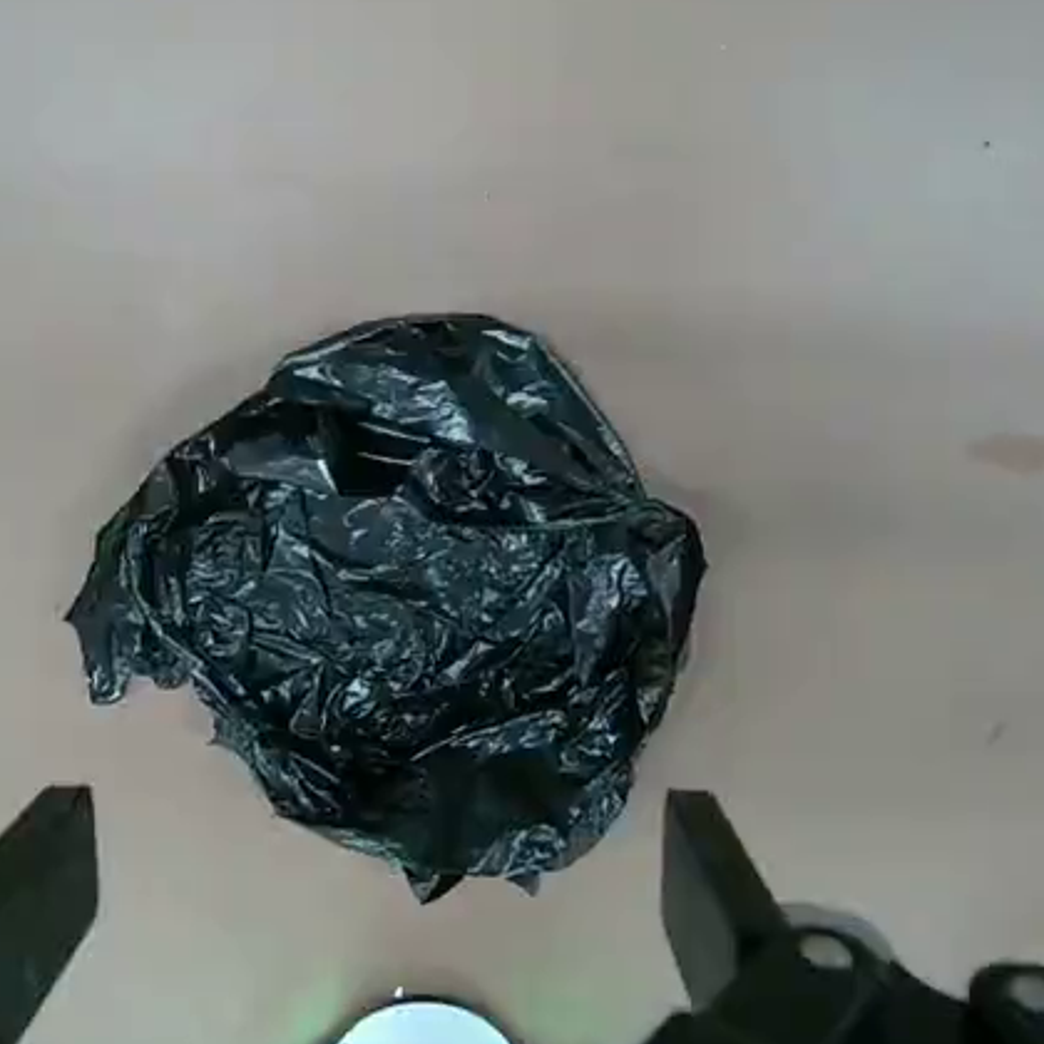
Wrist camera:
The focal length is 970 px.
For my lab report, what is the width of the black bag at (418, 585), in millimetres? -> 339 mm
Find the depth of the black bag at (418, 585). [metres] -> 0.626 m
